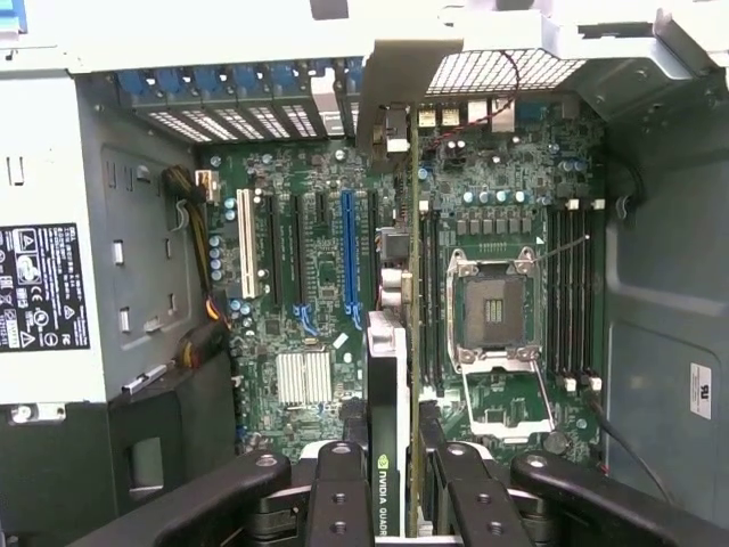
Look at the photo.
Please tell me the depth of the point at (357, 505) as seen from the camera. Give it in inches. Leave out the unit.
3.2

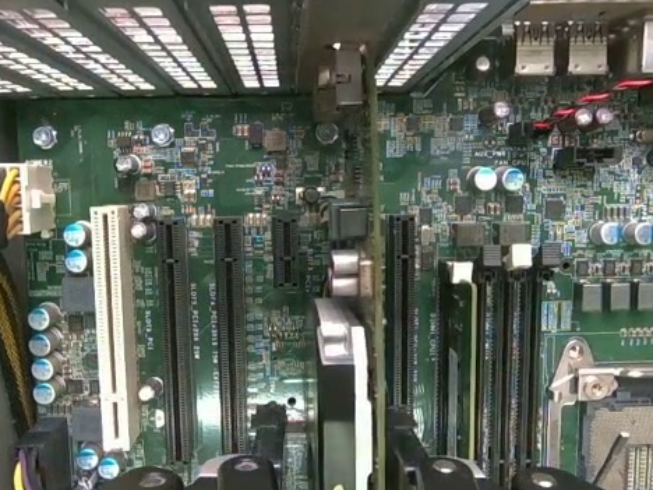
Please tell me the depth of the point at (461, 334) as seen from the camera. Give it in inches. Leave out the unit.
7.9

